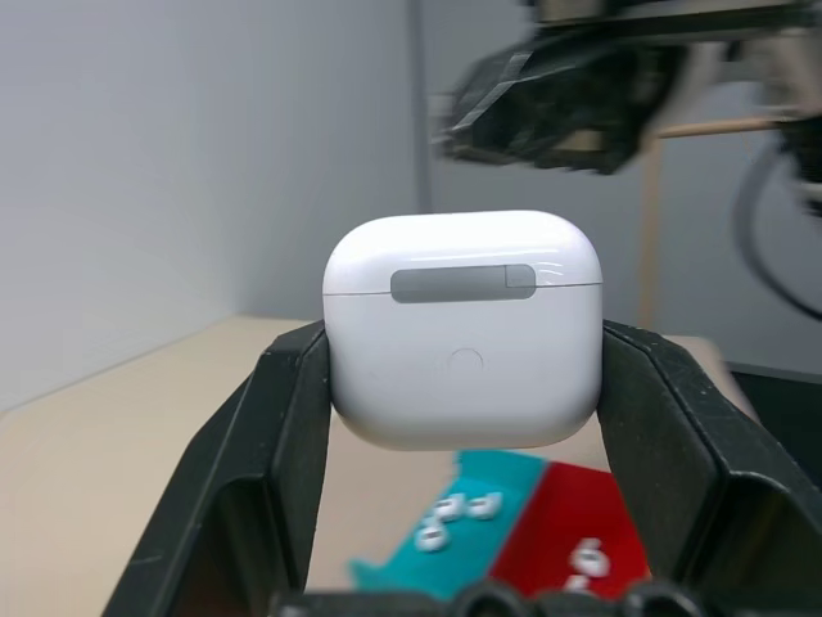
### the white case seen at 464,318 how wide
1.9 in

